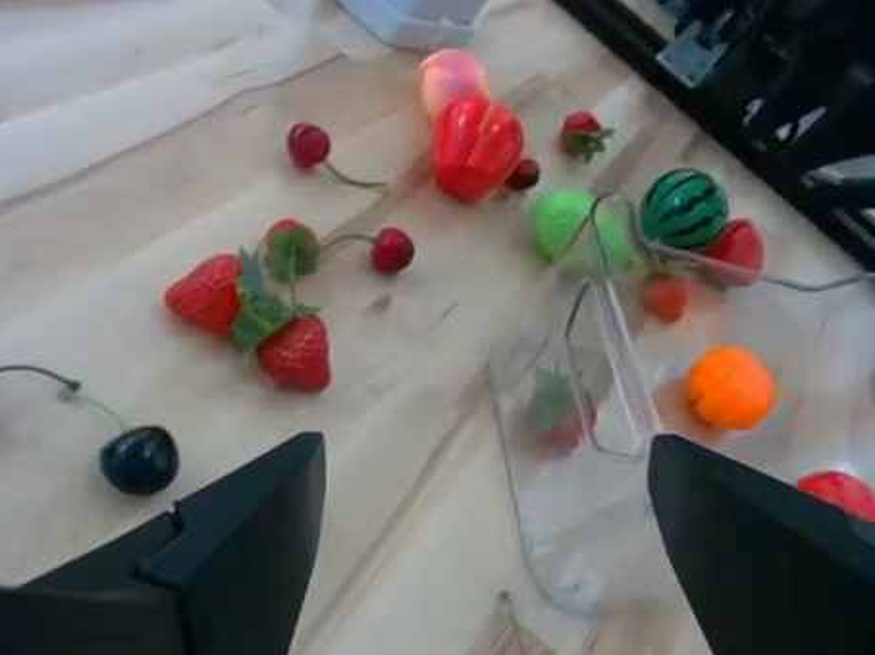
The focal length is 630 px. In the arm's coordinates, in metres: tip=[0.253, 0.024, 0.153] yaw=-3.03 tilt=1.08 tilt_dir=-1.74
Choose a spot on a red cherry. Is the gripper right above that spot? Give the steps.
Red cherry: pixel (305, 139)
Spot straight below the gripper: (253, 646)
Offset right in the image ≈ -0.025 m (measured parallel to the ground, though from here the point appears right of the landing spot)
Offset up in the image ≈ 0.246 m
Image right, in the arm's axes = (cos(yaw), sin(yaw)) = (cos(-3.03), sin(-3.03)) = (-0.994, -0.111)
Image up, in the arm's axes = (-sin(yaw), cos(yaw)) = (0.111, -0.994)
Move = offset right × image right + offset up × image up = -0.025 × (-0.994, -0.111) + 0.246 × (0.111, -0.994) = (0.052, -0.242) m
New position = tip + move = (0.253, 0.024) + (0.052, -0.242) = (0.305, -0.218) m
Length of the move = √(0.052² + (-0.242)²) = 0.248 m
Lined up (within 0.02 m)? 0.248 ≥ 0.02, so no
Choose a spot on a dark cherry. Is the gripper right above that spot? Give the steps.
Dark cherry: pixel (139, 457)
Spot straight below the gripper: (253, 646)
Offset right in the image ≈ -0.055 m
Offset up in the image ≈ 0.051 m
Image right, in the arm's axes = (cos(yaw), sin(yaw)) = (cos(-3.03), sin(-3.03)) = (-0.994, -0.111)
Image up, in the arm's axes = (-sin(yaw), cos(yaw)) = (0.111, -0.994)
Move = offset right × image right + offset up × image up = -0.055 × (-0.994, -0.111) + 0.051 × (0.111, -0.994) = (0.060, -0.045) m
New position = tip + move = (0.253, 0.024) + (0.060, -0.045) = (0.313, -0.021) m
Length of the move = √(0.060² + (-0.045)²) = 0.075 m
Lined up (within 0.02 m)? 0.075 ≥ 0.02, so no
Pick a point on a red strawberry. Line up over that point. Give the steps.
Red strawberry: pixel (203, 295)
Spot straight below the gripper: (253, 646)
Offset right in the image ≈ -0.051 m
Offset up in the image ≈ 0.123 m
Image right, in the arm's axes = (cos(yaw), sin(yaw)) = (cos(-3.03), sin(-3.03)) = (-0.994, -0.111)
Image up, in the arm's axes = (-sin(yaw), cos(yaw)) = (0.111, -0.994)
Move = offset right × image right + offset up × image up = -0.051 × (-0.994, -0.111) + 0.123 × (0.111, -0.994) = (0.064, -0.117) m
New position = tip + move = (0.253, 0.024) + (0.064, -0.117) = (0.317, -0.093) m
Length of the move = √(0.064² + (-0.117)²) = 0.133 m
Already lined up (within 0.02 m)? 0.133 ≥ 0.02, so no
